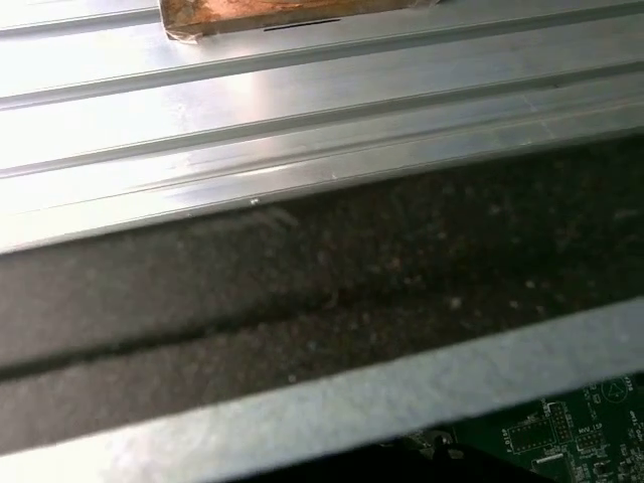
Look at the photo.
Taking 2 in as the threshold, is point 362,360 beyond it from the camera?
[A] No
[B] Yes
Answer: A
Say how far point 157,140 is from the ribbed metal table at 302,90.
[A] 6.1 in
[B] 3.2 in
Answer: B
Check whether the distance from the camera to the ribbed metal table at 302,90 is below 20 in.
[A] No
[B] Yes
Answer: B
Which object, point 614,113 or point 272,349, has more distance to the camera?
[A] point 272,349
[B] point 614,113
Answer: B
